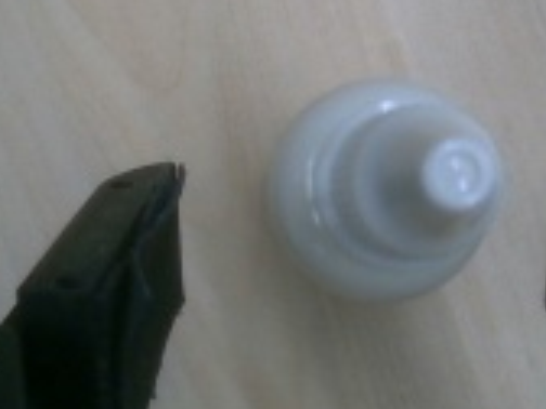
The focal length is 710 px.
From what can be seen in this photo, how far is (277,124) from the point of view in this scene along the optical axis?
14.5cm

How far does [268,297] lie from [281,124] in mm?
35

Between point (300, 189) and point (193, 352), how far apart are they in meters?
0.039

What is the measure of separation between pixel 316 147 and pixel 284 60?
0.020 metres

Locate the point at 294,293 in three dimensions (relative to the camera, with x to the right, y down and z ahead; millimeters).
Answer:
(5, 18, 145)

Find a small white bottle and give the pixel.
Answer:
(388,186)

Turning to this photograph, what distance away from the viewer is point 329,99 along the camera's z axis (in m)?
0.142

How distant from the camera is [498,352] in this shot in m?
0.146

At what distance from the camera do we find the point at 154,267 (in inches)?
3.42

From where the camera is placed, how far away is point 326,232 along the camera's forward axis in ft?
0.450

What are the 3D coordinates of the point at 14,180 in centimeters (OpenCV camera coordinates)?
(-5.2, -0.5, 14.4)

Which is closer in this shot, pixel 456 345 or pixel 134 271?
pixel 134 271

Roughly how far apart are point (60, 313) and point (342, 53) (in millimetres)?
93

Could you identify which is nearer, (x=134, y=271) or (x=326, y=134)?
(x=134, y=271)

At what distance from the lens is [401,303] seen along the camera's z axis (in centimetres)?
14.5

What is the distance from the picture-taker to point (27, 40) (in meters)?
0.143

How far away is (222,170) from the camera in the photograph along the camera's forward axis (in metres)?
0.144
